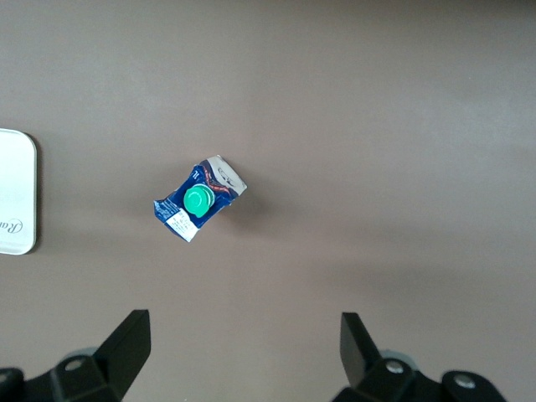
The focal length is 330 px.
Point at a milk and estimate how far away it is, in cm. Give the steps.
Location: (200, 208)
Edges: (184, 181), (213, 213)
Apparent span = √((213 − 184)² + (213 − 181)²) = 43 px
Physical span ≈ 5.1 cm
Distance from the camera = focal length × physical span ÷ apparent span = 330 × 5.1 ÷ 43 = 39.1 cm
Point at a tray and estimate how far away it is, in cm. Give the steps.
Location: (17, 193)
Edges: (19, 131), (19, 255)
Apparent span = 255 − 131 = 124 px
Physical span ≈ 21.8 cm
Distance from the camera = focal length × physical span ÷ apparent span = 330 × 21.8 ÷ 124 = 58.0 cm
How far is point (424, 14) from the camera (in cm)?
50.8
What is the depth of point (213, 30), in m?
0.516
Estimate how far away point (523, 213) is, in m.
0.560
